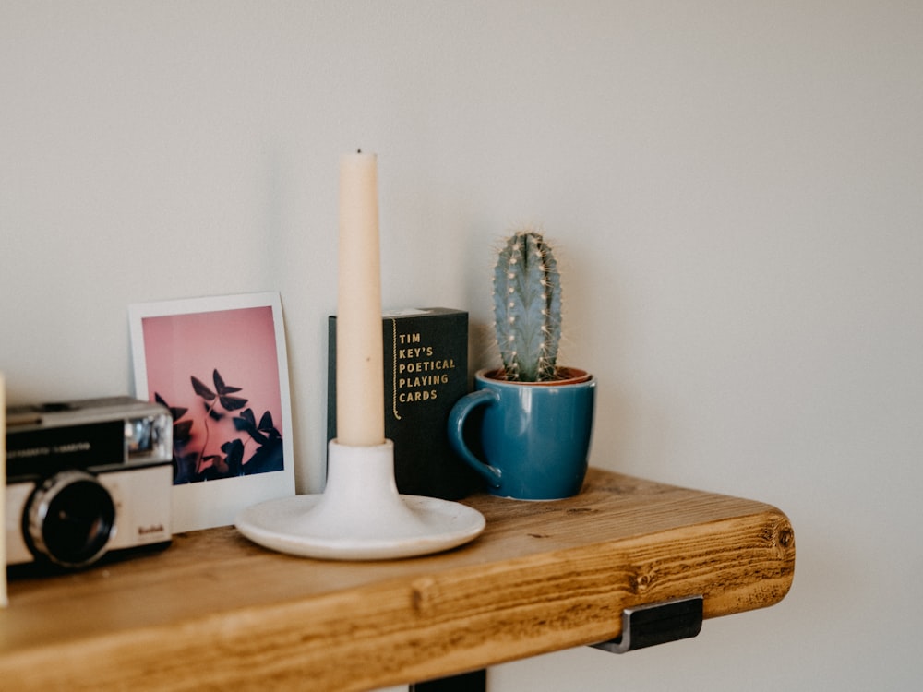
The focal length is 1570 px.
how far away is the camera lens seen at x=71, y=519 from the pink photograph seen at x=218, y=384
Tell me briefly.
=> About 4.4 inches apart.
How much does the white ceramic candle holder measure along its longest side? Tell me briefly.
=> It comes to about 4.3 inches.
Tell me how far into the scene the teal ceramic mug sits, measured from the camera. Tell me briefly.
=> It's roughly 31.0 inches from the lens.
